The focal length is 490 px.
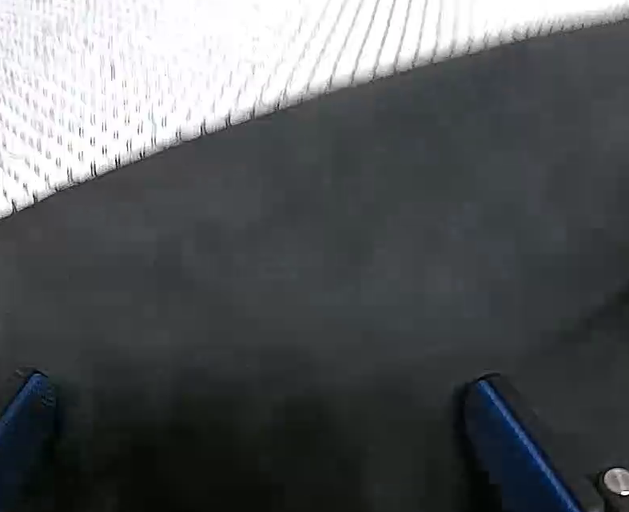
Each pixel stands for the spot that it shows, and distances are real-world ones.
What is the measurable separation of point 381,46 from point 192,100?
0.344 feet

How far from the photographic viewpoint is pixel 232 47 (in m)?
0.241

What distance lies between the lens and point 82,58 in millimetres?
239

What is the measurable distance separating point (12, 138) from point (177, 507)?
19.3 cm

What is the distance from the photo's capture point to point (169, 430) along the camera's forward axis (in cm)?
11.9

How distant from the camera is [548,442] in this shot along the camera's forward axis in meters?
0.086

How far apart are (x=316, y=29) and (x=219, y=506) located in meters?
0.236

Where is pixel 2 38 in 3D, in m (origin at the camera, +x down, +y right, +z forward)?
(-0.147, -0.206, 0.259)

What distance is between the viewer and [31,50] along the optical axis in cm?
24.7

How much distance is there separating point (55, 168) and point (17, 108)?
6.2cm

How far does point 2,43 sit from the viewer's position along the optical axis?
25.4 centimetres

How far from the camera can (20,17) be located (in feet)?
0.891

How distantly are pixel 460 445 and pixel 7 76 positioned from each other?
0.949ft

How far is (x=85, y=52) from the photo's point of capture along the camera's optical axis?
0.242 metres

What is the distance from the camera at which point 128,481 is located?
111mm

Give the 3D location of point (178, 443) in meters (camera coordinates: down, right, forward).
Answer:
(0.049, -0.034, 0.118)

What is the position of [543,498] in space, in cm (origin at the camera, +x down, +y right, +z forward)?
(4.5, 4.4, 7.7)
